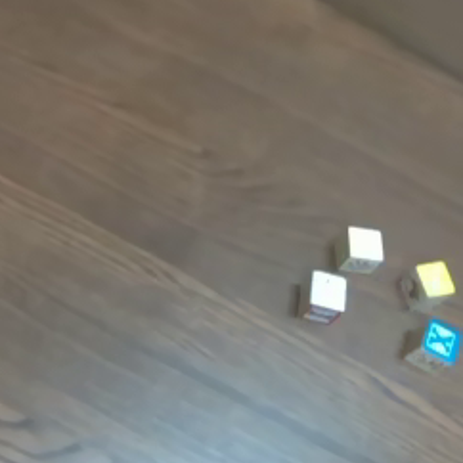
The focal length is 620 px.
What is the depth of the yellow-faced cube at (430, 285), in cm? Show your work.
Actual size: about 4.1 cm
Edge pixels: (403, 296), (450, 278)
Size in pixels = sqrt((450 - 403)^2 + (296 - 278)^2) = 50 px
Distance from the camera = focal length * actual size / size in pixels = 620 * 4.1 / 50 = 50.8 cm
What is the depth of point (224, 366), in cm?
48.8
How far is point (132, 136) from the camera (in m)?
0.543
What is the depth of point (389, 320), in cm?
54.1
